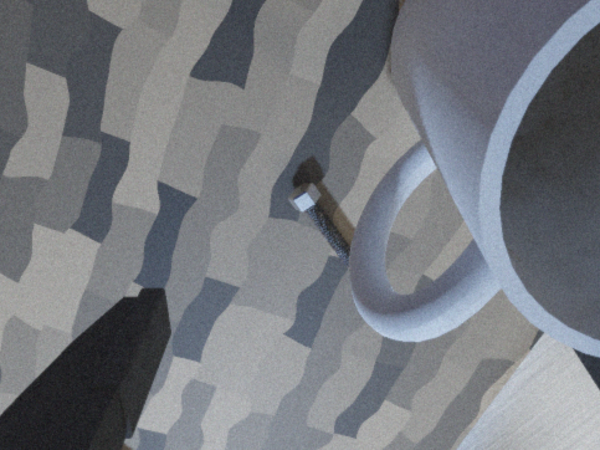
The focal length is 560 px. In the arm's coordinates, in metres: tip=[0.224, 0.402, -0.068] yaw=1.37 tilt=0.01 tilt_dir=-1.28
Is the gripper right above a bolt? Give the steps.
Bolt: at (321, 219)
Going straight down, the gripper lands at: (363, 300)
Error right in the image ≈ -0.010 m
Error up in the image ≈ -0.013 m (measured in the arm's xy plane; from this camera angle, the point appears above the landing spot)
Image right, in the arm's axes = (cos(yaw), sin(yaw)) = (cos(1.37), sin(1.37)) = (0.199, 0.980)
Image up, in the arm's axes = (-sin(yaw), cos(yaw)) = (-0.980, 0.199)
Move = error right × image right + error up × image up = -0.010 × (0.199, 0.980) + (-0.013) × (-0.980, 0.199) = (0.011, -0.012) m
Goal = tip + move = (0.224, 0.402) + (0.011, -0.012) = (0.235, 0.390) m
Distance to move = √(0.011² + (-0.012)²) = 0.016 m
Lined up (within 0.02 m)? 0.016 < 0.02, so yes
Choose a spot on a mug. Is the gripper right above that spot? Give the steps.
Mug: at (553, 167)
Going straight down, the gripper lands at: (363, 300)
Error right in the image ≈ 0.057 m
Error up in the image ≈ 0.016 m
Image right, in the arm's axes = (cos(yaw), sin(yaw)) = (cos(1.37), sin(1.37)) = (0.199, 0.980)
Image up, in the arm's axes = (-sin(yaw), cos(yaw)) = (-0.980, 0.199)
Move = error right × image right + error up × image up = 0.057 × (0.199, 0.980) + 0.016 × (-0.980, 0.199) = (-0.004, 0.059) m
Goal = tip + move = (0.224, 0.402) + (-0.004, 0.059) = (0.220, 0.461) m
Distance to move = √((-0.004)² + 0.059²) = 0.059 m
Lined up (within 0.02 m)? 0.059 ≥ 0.02, so no
